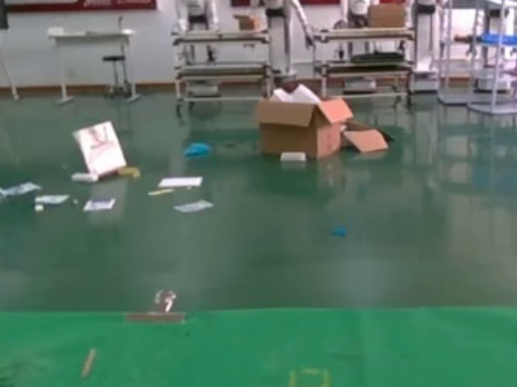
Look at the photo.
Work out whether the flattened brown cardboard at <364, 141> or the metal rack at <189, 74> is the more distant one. the metal rack
